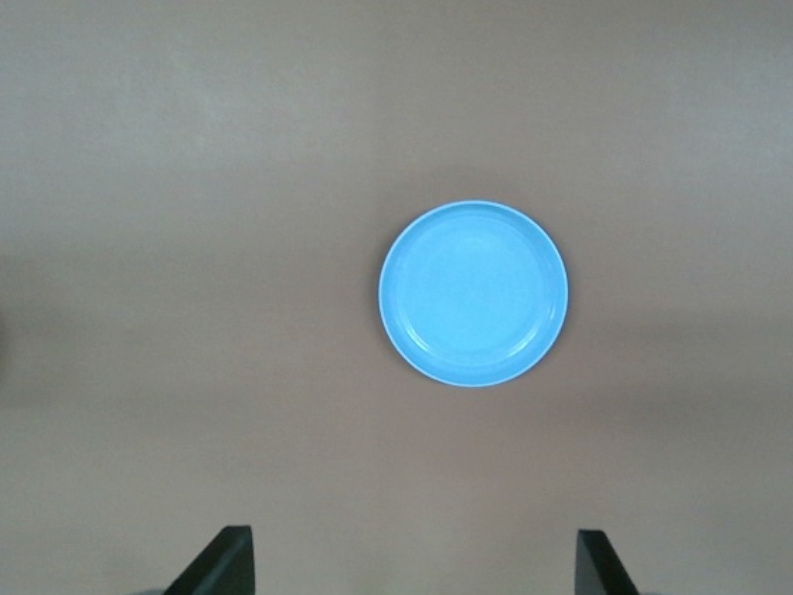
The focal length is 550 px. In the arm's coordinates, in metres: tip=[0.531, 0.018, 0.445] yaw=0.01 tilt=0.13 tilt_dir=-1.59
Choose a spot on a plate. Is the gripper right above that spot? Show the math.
Plate: at (473, 293)
Where the gripper would land: (443, 297)
Offset right in the picture: about 0.032 m
Offset up in the picture: about 0.003 m
Picture right, in the arm's axes = (cos(yaw), sin(yaw)) = (cos(0.01), sin(0.01)) = (1.000, 0.010)
Picture up, in the arm's axes = (-sin(yaw), cos(yaw)) = (-0.010, 1.000)
Move = offset right * picture right + offset up * picture up = 0.032 * (1.000, 0.010) + 0.003 * (-0.010, 1.000) = (0.032, 0.003) m
Goal = tip + move = (0.531, 0.018) + (0.032, 0.003) = (0.563, 0.021) m
Length of the move = sqrt(0.032^2 + 0.003^2) = 0.032 m
Lined up (within 0.02 m)? 0.032 >= 0.02, so no
